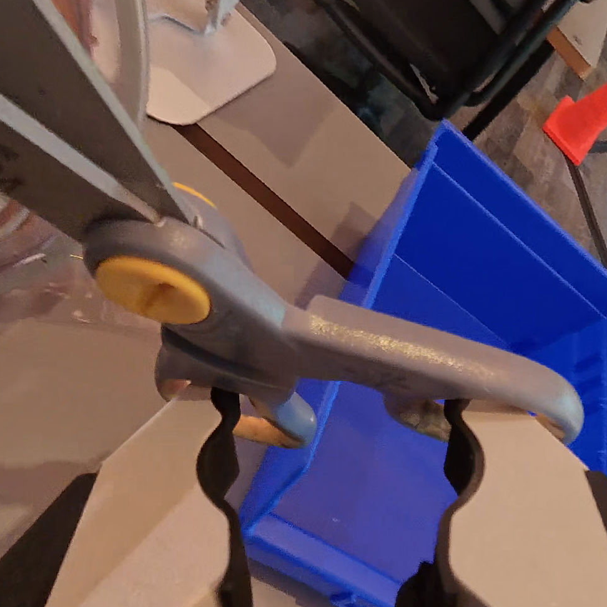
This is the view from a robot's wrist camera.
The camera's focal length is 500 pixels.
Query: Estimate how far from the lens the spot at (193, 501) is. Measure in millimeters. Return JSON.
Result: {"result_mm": 80}
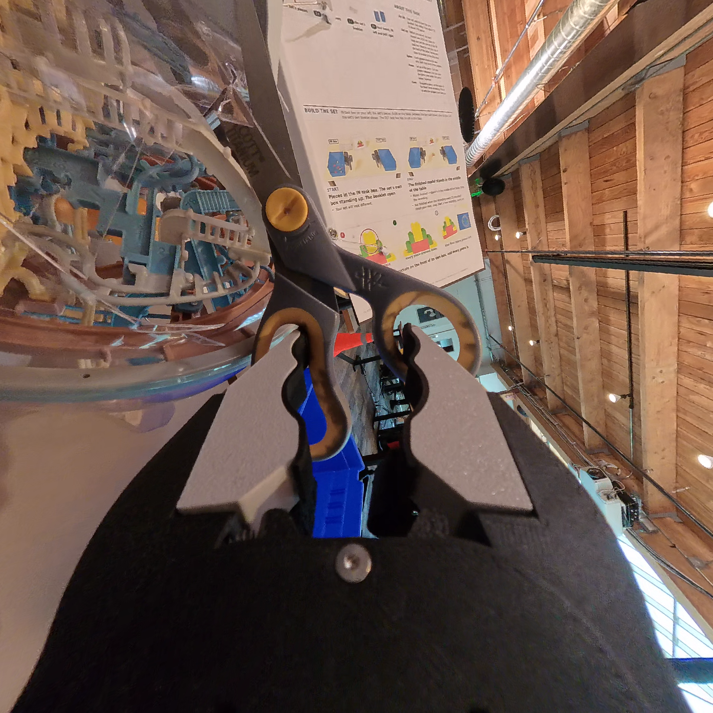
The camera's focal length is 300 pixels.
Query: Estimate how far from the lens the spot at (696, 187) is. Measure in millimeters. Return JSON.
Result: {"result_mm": 2430}
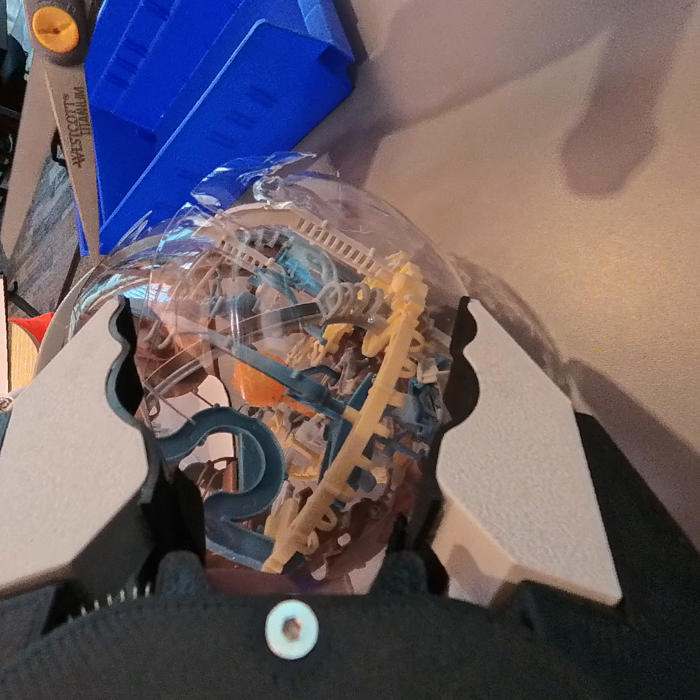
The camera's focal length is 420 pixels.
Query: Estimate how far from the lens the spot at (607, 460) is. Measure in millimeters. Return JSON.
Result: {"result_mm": 82}
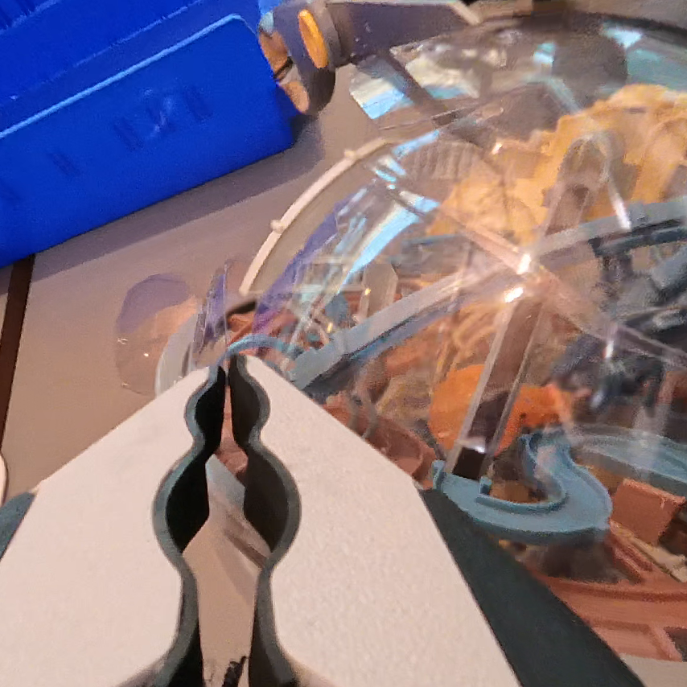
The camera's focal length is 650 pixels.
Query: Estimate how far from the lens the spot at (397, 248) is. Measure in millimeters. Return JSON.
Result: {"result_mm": 162}
